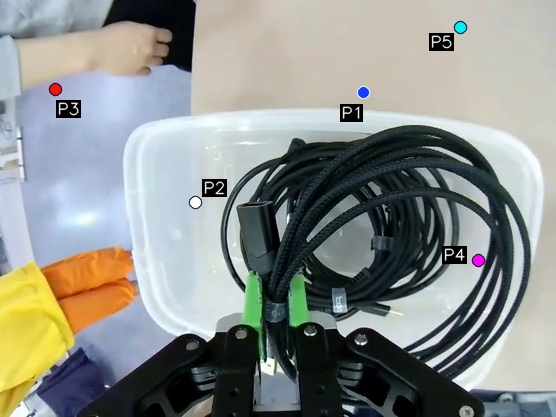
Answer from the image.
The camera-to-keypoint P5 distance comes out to 22.6 centimeters.
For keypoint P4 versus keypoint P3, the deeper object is keypoint P3.
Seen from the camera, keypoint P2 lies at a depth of 34.7 centimeters.
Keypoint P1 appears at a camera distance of 28.1 centimeters.
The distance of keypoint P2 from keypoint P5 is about 33.6 centimeters.
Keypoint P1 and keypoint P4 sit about 20.7 centimeters from each other.
